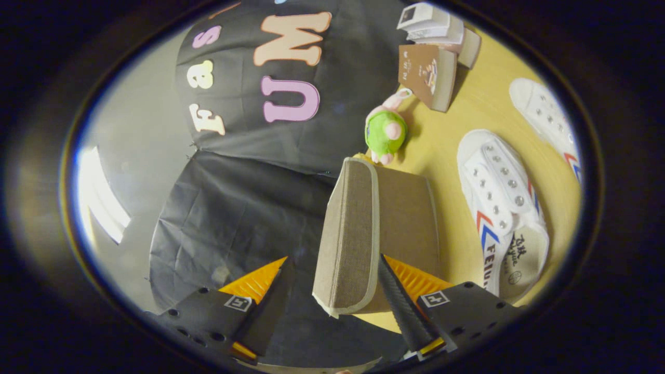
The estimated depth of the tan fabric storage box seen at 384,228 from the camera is 0.22 m.
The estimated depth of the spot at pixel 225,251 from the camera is 0.72 m.
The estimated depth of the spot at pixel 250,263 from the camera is 0.73 m.
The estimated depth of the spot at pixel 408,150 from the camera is 0.41 m.
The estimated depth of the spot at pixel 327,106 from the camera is 0.73 m.
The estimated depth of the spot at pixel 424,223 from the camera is 0.25 m.
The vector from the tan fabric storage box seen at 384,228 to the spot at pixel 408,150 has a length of 0.30 m.
